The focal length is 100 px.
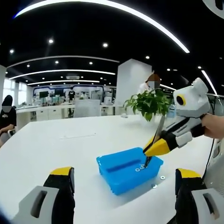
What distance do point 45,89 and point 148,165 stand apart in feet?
19.515

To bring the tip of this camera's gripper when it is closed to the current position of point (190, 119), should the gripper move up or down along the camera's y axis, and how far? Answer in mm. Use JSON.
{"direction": "up", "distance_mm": 56}

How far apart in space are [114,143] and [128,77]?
3067 mm

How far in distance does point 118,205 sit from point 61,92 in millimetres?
5575

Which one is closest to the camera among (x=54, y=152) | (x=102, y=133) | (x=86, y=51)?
(x=54, y=152)

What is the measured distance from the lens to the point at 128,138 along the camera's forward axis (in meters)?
0.557

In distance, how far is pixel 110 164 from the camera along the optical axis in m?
0.280

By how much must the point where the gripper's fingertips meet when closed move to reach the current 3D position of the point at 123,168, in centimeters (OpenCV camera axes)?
(1.5, 11.7, 17.5)

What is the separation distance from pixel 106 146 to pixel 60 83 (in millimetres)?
5488

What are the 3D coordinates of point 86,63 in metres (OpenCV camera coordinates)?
(-1.207, -2.259, 4.070)

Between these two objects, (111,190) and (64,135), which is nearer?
(111,190)

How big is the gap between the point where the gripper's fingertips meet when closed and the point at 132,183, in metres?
0.128

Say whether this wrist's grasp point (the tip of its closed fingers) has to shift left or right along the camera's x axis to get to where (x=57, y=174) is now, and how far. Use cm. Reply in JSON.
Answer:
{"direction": "left", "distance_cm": 7.7}

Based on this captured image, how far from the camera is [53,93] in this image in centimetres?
466.2

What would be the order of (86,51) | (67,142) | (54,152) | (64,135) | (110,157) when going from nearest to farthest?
1. (110,157)
2. (54,152)
3. (67,142)
4. (64,135)
5. (86,51)

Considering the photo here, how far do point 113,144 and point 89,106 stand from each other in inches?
52.49

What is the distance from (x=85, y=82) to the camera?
5.059 meters

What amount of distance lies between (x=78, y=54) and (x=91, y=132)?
3.598 meters

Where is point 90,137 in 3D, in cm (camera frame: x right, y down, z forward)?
(-12.8, 14.5, 56.3)

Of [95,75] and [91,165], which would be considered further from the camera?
[95,75]

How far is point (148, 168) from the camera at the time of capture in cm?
27.3

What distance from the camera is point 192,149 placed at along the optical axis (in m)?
0.364

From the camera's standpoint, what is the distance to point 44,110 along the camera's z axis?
7.090 ft

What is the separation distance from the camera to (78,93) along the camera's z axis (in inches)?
197.22

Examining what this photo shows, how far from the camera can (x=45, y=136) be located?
0.515 meters

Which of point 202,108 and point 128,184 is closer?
point 202,108

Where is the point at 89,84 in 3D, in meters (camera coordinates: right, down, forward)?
(-1.251, -1.511, 5.121)
